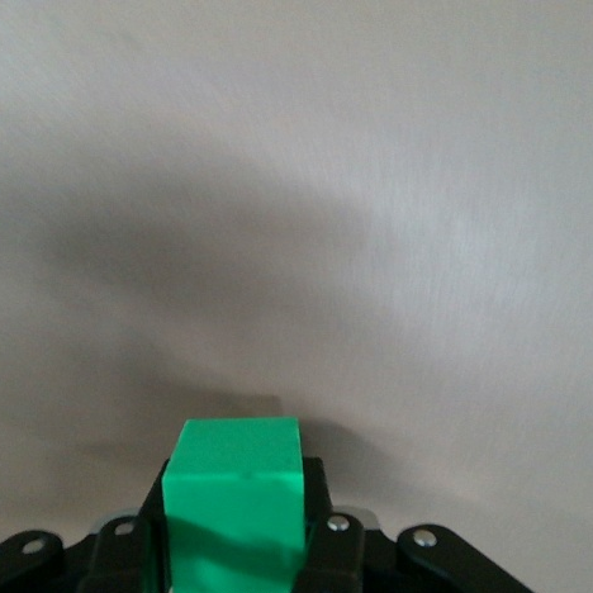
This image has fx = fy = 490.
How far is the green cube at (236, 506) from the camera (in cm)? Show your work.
Physical size ~ 3.4 cm
Edges: (164, 509), (304, 505)
Apparent size = sqrt((304 - 164)**2 + (509 - 505)**2) = 140 px
Distance = focal length * physical size / apparent size = 490 * 3.4 / 140 = 11.9 cm
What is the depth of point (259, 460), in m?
0.124
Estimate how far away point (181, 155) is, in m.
0.154
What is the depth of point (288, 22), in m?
0.147
